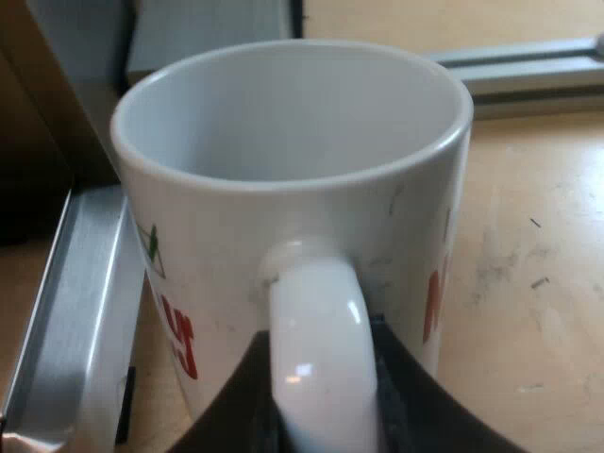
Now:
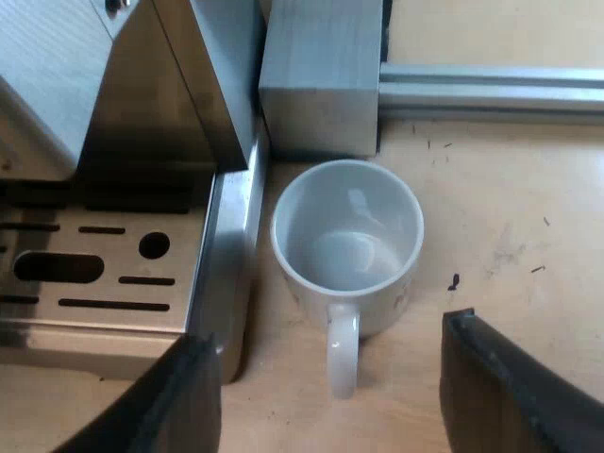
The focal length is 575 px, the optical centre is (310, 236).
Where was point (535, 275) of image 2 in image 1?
[538, 291]
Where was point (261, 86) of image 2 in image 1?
[129, 71]
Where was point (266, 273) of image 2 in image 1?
[159, 333]
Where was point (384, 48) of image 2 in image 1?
hidden
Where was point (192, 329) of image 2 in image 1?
[13, 409]
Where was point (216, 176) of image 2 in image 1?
[73, 192]
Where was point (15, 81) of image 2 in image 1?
out of view
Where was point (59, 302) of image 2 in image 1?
out of view
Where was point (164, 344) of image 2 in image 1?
out of view
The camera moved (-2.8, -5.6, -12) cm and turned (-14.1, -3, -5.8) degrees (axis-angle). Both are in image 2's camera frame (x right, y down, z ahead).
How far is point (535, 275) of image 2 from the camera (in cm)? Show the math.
Match in image 1: (538, 291)
Lens distortion: small
Corrected for the turn = (538, 291) rotated by (14.1, 3, 5.8) degrees = (574, 174)
Parallax in y = 174 - 275 = -101 px
Pixels from centre = 174 - 236 = -62 px
Depth = (focal length * move down - pixels from centre * move ahead) / parallax = (575 * (-5.6) - (-62) * (-12)) / (-101) = (-3220 - 744) / (-101) = -3964 / (-101) = 39.2 cm
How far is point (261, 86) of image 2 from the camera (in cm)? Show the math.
Match in image 1: (129, 71)
Lens distortion: small
Corrected for the turn = (129, 71) rotated by (14.1, 3, 5.8) degrees = (170, -112)
Parallax in y = -112 - 86 = -198 px
Pixels from centre = -112 - 236 = -348 px
Depth = (focal length * move down - pixels from centre * move ahead) / parallax = (575 * (-5.6) - (-348) * (-12)) / (-198) = (-3220 - 4176) / (-198) = -7396 / (-198) = 37.4 cm
